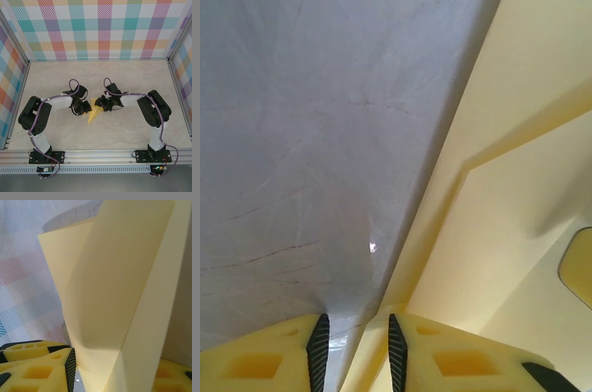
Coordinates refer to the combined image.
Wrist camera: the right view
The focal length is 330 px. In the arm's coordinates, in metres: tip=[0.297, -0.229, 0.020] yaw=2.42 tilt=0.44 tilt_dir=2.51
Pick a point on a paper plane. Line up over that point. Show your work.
Paper plane: pixel (495, 212)
Going straight down, the gripper lands at: (350, 320)
Gap right in the image ≈ 0.043 m
Gap up in the image ≈ 0.030 m
Image right, in the arm's axes = (cos(yaw), sin(yaw)) = (cos(2.42), sin(2.42)) = (-0.751, 0.661)
Image up, in the arm's axes = (-sin(yaw), cos(yaw)) = (-0.661, -0.751)
Move = gap right × image right + gap up × image up = 0.043 × (-0.751, 0.661) + 0.030 × (-0.661, -0.751) = (-0.052, 0.006) m
Target = tip + move = (0.297, -0.229) + (-0.052, 0.006) = (0.245, -0.223) m
Distance to move = √((-0.052)² + 0.006²) = 0.052 m
Already lined up (within 0.02 m)? 0.052 ≥ 0.02, so no
